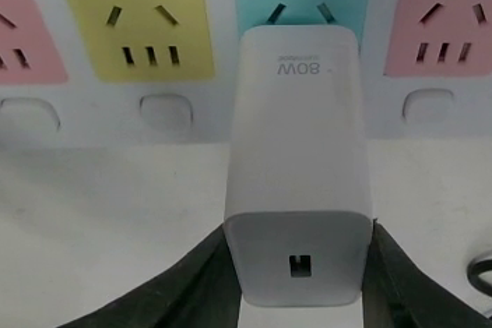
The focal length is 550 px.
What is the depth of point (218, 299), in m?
0.110
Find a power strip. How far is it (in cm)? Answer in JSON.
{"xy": [88, 6], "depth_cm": 13.9}
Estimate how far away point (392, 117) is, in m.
0.181
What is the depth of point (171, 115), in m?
0.172
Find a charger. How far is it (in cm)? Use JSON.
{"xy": [299, 198], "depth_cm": 11.6}
